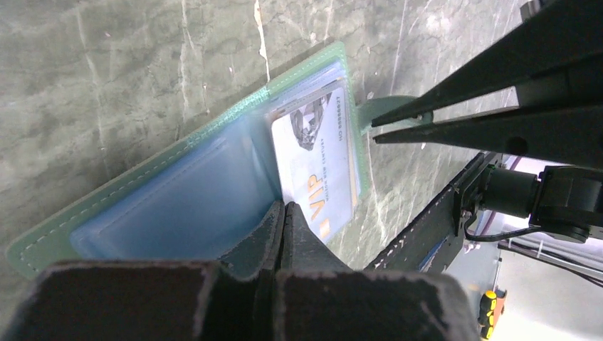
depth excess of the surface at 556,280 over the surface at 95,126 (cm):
76
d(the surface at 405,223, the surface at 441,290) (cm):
27
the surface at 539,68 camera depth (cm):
10
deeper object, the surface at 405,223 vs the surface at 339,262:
surface at 405,223
